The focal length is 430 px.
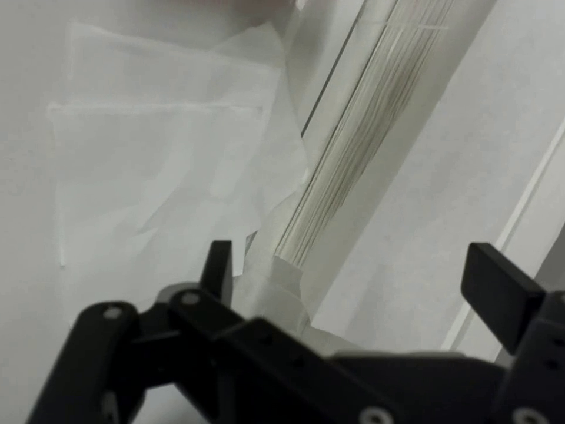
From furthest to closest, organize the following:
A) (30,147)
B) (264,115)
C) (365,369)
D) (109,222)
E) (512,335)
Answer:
(264,115) → (109,222) → (30,147) → (512,335) → (365,369)

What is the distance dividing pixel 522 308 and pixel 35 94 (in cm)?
21.6

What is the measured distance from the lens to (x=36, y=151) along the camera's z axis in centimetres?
20.8

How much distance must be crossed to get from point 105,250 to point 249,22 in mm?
169

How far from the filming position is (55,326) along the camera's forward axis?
24.8cm

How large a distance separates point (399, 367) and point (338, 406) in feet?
0.089

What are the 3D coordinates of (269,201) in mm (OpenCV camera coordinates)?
(-11, -8, 347)

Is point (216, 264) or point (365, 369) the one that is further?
point (216, 264)

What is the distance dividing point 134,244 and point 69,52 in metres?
0.117

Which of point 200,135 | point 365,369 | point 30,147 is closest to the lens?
point 365,369

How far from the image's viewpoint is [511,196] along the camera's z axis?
21.4 centimetres

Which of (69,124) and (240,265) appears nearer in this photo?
(69,124)

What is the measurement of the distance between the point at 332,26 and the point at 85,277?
0.820ft

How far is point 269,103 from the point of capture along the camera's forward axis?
311 mm

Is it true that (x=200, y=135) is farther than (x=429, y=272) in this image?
Yes

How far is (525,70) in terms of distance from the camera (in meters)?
0.216

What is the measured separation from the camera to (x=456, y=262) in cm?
21.0

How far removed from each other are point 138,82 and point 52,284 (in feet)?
0.403

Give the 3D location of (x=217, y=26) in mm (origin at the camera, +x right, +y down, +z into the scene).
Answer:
(-39, -111, 259)

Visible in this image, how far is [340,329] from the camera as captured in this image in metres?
0.204

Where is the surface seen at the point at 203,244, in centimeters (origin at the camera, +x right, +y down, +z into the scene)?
(-5.8, 2.4, 31.1)

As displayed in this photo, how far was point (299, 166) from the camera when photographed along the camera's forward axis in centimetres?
36.1

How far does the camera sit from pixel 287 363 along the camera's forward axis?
0.084m
